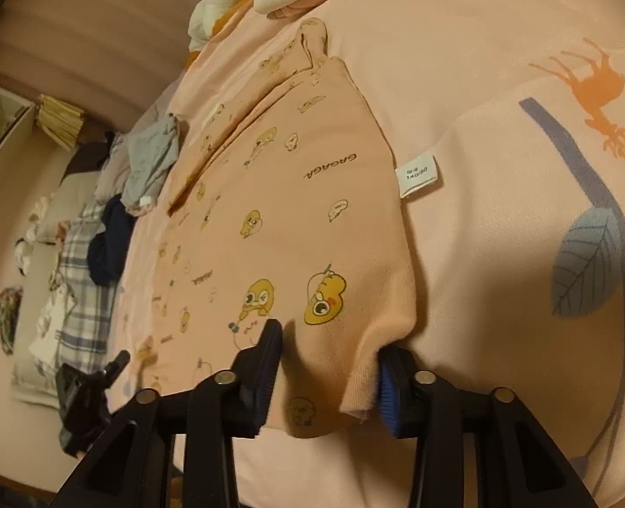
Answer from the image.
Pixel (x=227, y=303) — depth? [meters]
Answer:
~0.188m
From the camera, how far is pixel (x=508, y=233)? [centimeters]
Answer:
~8.3cm
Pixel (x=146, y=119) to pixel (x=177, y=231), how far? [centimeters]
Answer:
~113.3cm
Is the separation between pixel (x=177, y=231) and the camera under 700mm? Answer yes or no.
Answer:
Yes
